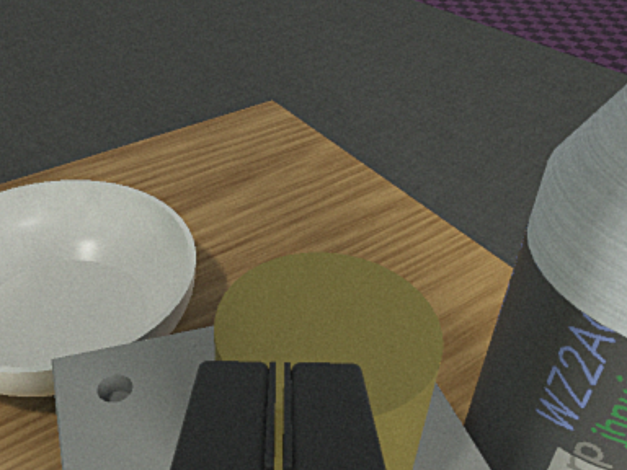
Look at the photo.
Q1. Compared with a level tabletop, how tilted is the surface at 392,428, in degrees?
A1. 90

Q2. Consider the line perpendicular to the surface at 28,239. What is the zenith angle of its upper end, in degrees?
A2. 46

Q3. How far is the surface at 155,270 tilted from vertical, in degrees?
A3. 50

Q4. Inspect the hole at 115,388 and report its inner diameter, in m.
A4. 0.01

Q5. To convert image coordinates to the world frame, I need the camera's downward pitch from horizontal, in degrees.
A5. 39

